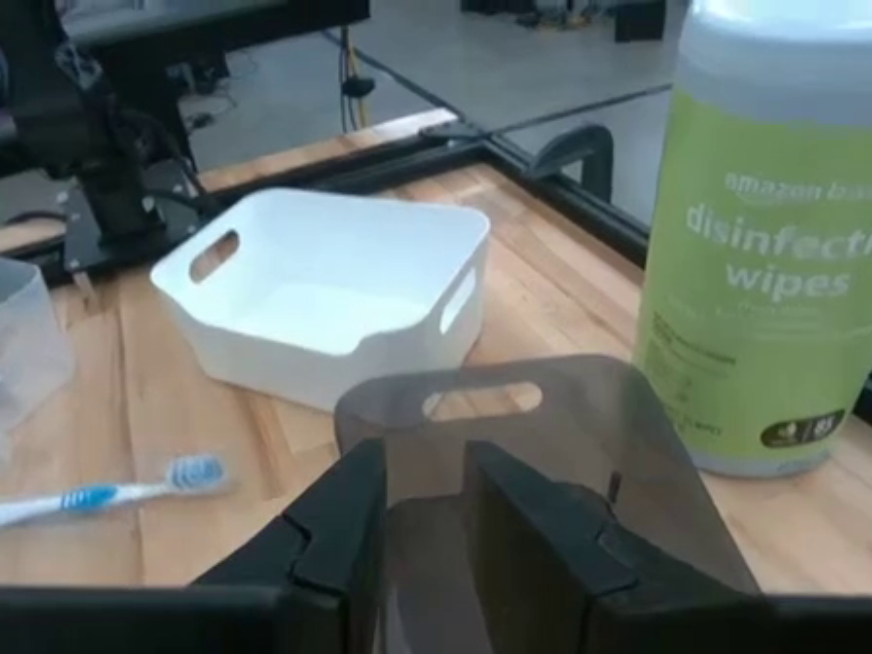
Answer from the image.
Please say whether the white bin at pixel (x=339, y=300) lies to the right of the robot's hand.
No.
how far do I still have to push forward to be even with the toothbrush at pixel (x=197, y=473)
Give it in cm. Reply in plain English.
About 21.4 centimetres.
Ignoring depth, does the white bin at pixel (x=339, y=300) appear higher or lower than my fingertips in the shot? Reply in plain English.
The white bin at pixel (x=339, y=300) is higher in the shot.
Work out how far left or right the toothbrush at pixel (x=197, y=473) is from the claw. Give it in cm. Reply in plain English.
It comes to 11.2 centimetres left.
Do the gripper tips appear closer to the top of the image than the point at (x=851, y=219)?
No.
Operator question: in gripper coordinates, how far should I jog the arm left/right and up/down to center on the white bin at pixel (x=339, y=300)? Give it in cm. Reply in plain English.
It's 4.0 centimetres left and 7.8 centimetres down.
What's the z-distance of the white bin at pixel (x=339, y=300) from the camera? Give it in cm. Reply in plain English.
Its depth is about 48.8 centimetres.
